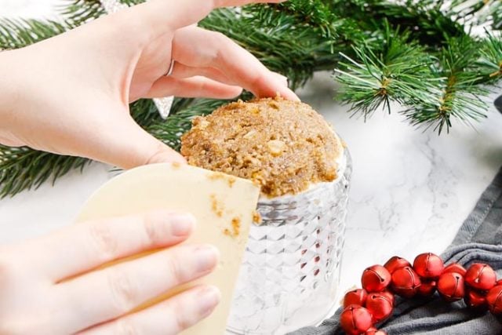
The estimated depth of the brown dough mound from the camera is 528 millimeters.
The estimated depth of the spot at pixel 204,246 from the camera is 493 millimeters.
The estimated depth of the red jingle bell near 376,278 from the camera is 560 millimeters.
